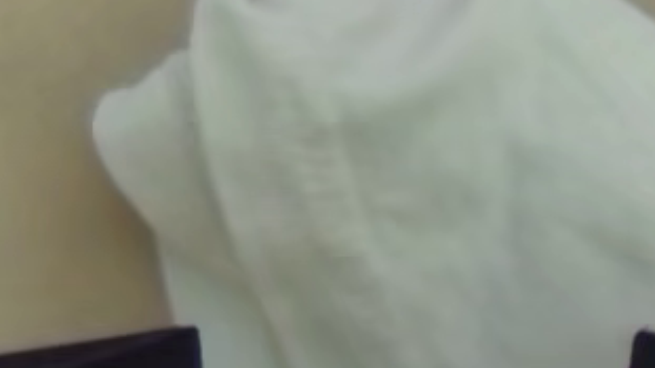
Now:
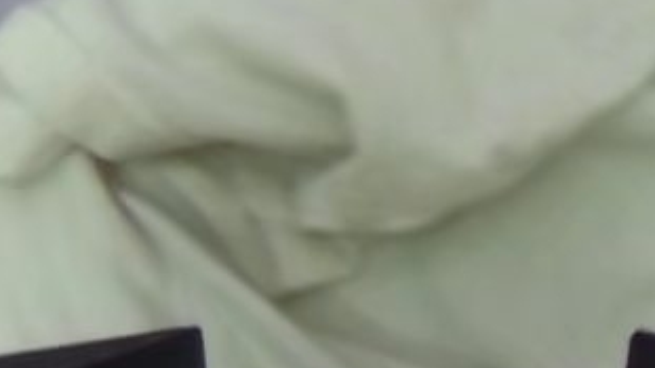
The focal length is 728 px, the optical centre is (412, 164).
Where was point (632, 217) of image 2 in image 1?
out of view
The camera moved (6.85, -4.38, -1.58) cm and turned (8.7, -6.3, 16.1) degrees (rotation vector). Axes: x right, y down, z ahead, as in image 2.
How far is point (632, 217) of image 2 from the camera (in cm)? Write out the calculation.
Match in image 1: out of view, so can't triangulate
Depth by eye ~ 20.8 cm
